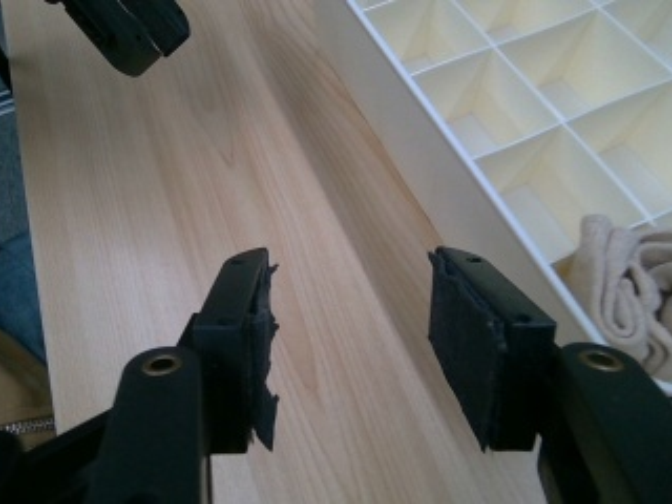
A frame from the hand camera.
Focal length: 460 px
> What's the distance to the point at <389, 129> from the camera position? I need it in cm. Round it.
24 centimeters
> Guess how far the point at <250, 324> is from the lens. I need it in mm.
74 millimeters
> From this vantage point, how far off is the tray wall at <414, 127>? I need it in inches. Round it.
8 inches
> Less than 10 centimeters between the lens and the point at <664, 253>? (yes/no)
no
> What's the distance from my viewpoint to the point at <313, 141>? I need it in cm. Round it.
28 centimeters
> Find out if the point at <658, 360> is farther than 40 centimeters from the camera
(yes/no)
no
